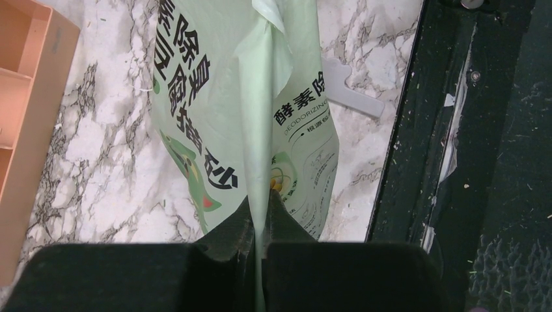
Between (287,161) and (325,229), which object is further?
(325,229)

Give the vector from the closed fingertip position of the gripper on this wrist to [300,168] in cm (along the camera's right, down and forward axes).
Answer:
(2.1, -1.3, 2.9)

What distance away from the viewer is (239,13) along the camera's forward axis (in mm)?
106

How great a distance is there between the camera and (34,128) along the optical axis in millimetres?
320

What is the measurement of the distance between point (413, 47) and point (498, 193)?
0.205m

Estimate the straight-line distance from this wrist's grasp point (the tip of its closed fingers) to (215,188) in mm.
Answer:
28

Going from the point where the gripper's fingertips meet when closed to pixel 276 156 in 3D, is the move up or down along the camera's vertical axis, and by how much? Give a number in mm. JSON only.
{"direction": "up", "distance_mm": 20}

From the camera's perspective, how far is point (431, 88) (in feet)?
1.131

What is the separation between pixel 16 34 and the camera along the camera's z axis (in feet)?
1.105

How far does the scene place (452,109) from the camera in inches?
13.48

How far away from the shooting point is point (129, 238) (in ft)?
1.105

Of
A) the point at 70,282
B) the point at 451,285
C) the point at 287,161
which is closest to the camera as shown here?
the point at 70,282

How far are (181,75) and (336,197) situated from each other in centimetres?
23.7

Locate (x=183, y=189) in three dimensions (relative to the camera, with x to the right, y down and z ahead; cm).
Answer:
(-11.4, 3.6, 33.9)

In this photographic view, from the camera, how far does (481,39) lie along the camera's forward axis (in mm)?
345

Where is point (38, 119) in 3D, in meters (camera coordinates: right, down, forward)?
(-0.278, -0.046, 0.322)

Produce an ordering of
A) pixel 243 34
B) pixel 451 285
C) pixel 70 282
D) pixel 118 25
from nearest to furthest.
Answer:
pixel 70 282 → pixel 243 34 → pixel 451 285 → pixel 118 25

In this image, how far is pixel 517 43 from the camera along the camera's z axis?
0.344m

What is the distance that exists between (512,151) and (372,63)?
20.0 cm

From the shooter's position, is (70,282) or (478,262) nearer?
(70,282)

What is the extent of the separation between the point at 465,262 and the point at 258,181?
13.51 inches

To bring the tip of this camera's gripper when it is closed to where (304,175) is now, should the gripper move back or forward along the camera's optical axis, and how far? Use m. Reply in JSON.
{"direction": "forward", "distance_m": 0.038}

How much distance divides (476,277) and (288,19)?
0.367 meters

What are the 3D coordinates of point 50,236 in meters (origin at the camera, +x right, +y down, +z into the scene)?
(-0.276, 0.094, 0.337)

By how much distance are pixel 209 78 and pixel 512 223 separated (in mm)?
388

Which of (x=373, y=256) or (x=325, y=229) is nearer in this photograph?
(x=373, y=256)

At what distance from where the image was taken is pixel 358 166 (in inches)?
13.39
